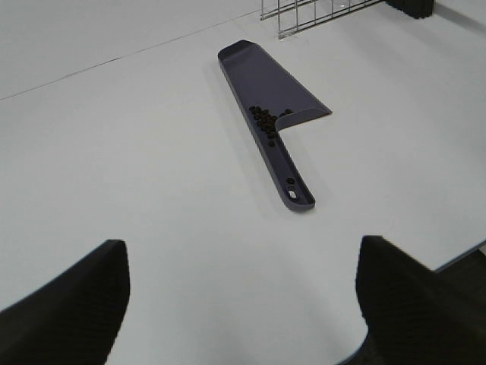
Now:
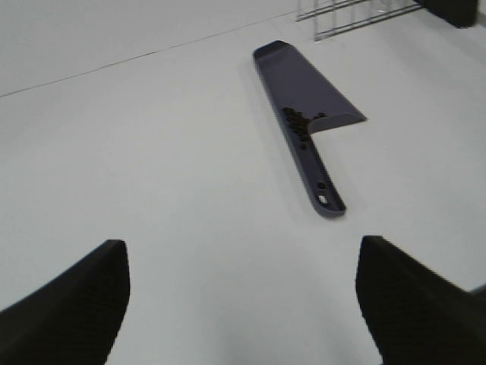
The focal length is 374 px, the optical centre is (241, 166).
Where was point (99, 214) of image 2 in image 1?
[67, 225]
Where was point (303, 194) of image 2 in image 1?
[273, 190]
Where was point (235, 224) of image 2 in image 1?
[206, 226]
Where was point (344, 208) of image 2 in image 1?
[313, 202]
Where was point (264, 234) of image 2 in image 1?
[236, 233]
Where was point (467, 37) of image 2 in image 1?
[425, 27]
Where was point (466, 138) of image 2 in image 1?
[427, 125]
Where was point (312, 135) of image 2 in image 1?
[279, 132]
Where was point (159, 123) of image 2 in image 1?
[126, 129]
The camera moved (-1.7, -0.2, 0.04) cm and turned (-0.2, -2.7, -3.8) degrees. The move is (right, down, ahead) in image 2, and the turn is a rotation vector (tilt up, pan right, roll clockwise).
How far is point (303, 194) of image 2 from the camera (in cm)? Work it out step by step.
In image 1: (273, 190)
Lens distortion: small
Corrected for the turn = (273, 190) rotated by (0.2, 2.7, 3.8) degrees = (289, 191)
Parallax in x = 289 − 303 = -14 px
Pixels from centre = 289 − 241 = 48 px
Depth = (focal length × move right − pixels from centre × move ahead) / parallax = (374 × (-1.7) − 48 × 0.04) / (-14) = (-635.8 − 1.92) / (-14) = -637.72 / (-14) = 45.6 cm
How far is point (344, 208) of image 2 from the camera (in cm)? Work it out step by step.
In image 1: (313, 202)
Lens distortion: small
Corrected for the turn = (313, 202) rotated by (0.2, 2.7, 3.8) degrees = (329, 206)
Parallax in x = 329 − 344 = -15 px
Pixels from centre = 329 − 241 = 88 px
Depth = (focal length × move right − pixels from centre × move ahead) / parallax = (374 × (-1.7) − 88 × 0.04) / (-15) = (-635.8 − 3.52) / (-15) = -639.32 / (-15) = 42.6 cm
